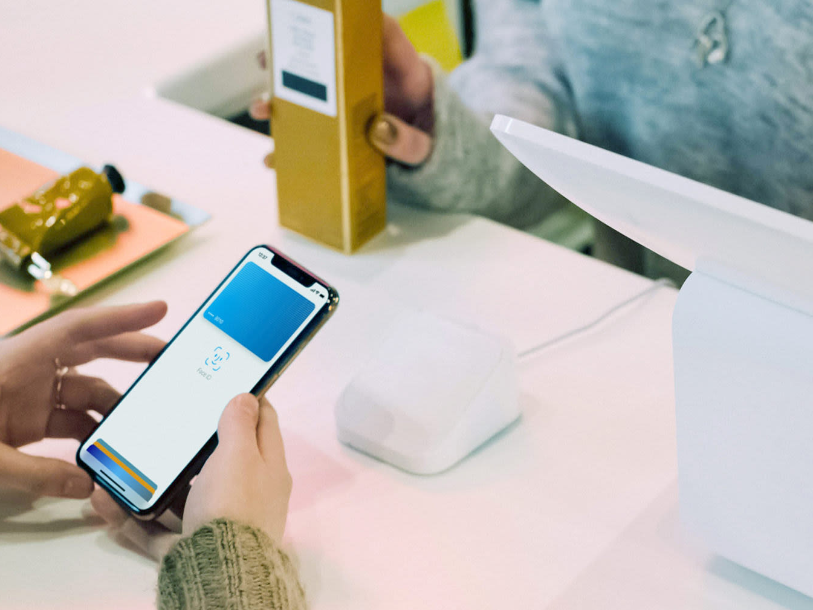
(1) depth of the white cable near (x=599, y=319)
Answer in meters. Leave out the unit.
Solution: 0.813
(2) Now find how far the white cable near (x=599, y=319) is from the white cube device near (x=430, y=395). Answer in meters. Leave out the unit.
Solution: 0.148
(3) depth of the white cube device near (x=430, y=395)
Answer in meters. Leave out the unit.
Solution: 0.707
